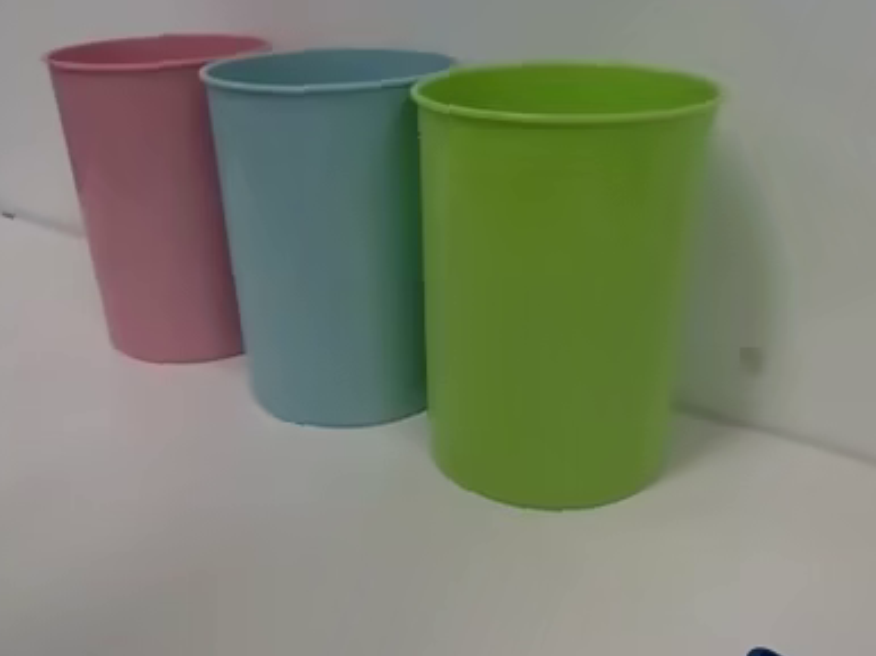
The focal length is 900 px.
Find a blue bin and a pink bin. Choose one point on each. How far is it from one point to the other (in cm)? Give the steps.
Blue bin: pixel (332, 232), depth ≈ 53.5 cm
Pink bin: pixel (155, 200), depth ≈ 62.8 cm
Difference across the image ≈ 13.9 cm
Depth difference = 62.8 - 53.5 = 9.3 cm
Total distance = √(difference across the image² + depth difference²) = √(13.9² + 9.3²) = 16.7 cm
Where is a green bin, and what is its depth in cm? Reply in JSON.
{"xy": [559, 289], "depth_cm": 44.9}
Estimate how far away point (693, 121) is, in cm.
41.7
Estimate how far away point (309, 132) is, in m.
0.50
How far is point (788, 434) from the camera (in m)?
0.58
